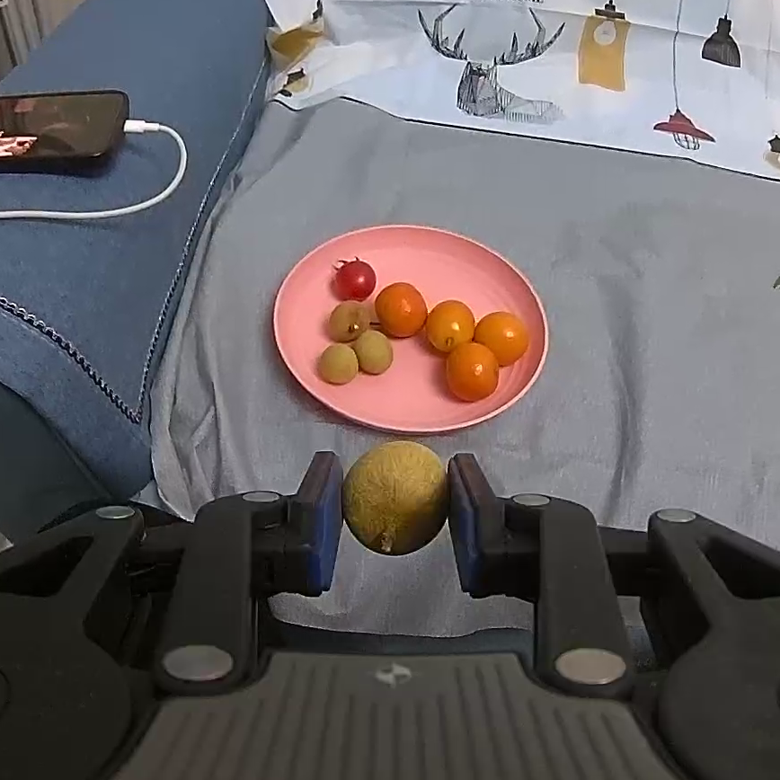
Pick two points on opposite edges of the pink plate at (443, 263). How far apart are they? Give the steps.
True span: about 20.0 cm
Opposite edges: (274, 329), (546, 329)
Span in pixels = 546 - 274 = 272 px
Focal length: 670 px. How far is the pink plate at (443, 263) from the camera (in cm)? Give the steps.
Distance = focal length * true span / span in pixels = 670 * 20.0 / 272 = 49.3 cm
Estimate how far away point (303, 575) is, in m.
0.10
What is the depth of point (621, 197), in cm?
64.6
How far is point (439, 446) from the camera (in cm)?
43.4
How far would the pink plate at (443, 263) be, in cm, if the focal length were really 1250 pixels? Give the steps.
Distance = focal length * true span / span in pixels = 1250 * 20.0 / 272 = 91.9 cm
